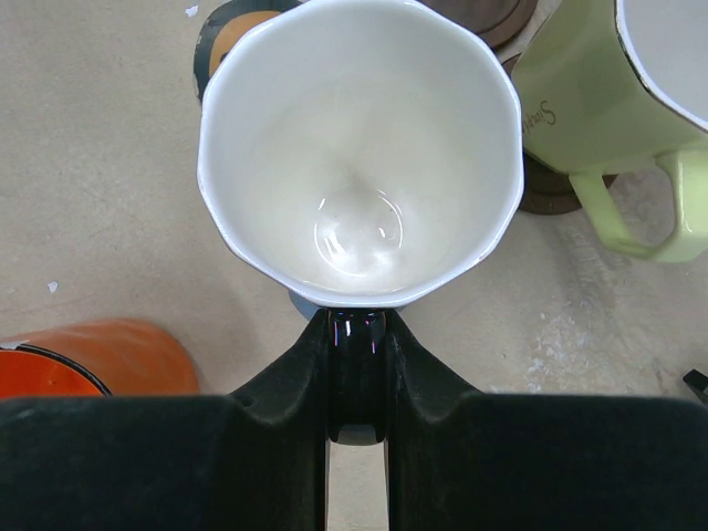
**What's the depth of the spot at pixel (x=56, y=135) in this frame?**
22.7 cm.

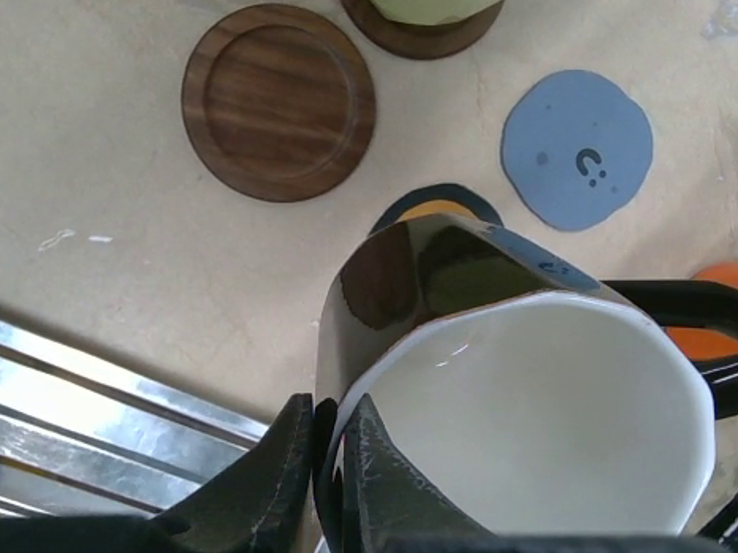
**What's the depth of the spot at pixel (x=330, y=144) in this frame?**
29.9 cm.

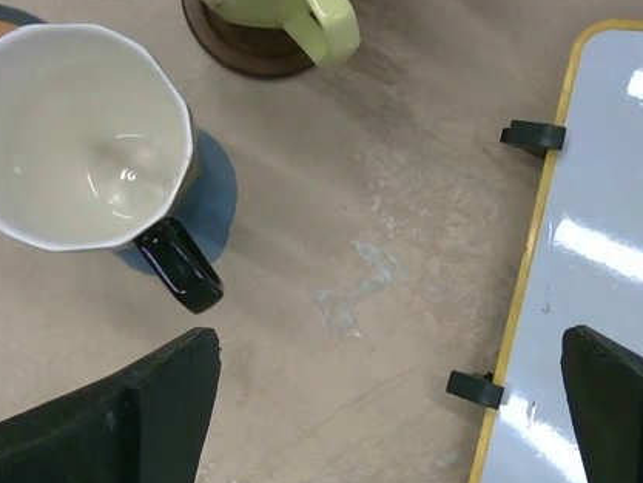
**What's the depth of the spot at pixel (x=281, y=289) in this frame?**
34.9 cm.

